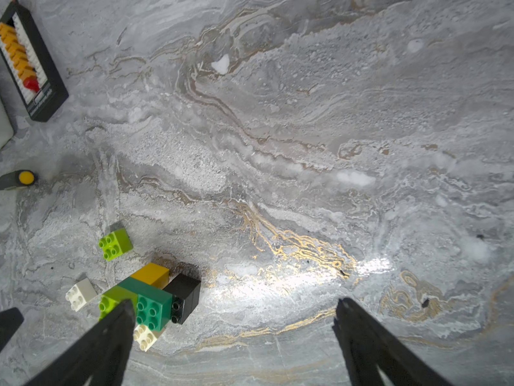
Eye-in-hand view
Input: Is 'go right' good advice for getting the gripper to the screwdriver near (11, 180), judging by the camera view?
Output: no
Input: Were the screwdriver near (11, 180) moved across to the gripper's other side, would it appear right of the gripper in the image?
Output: yes
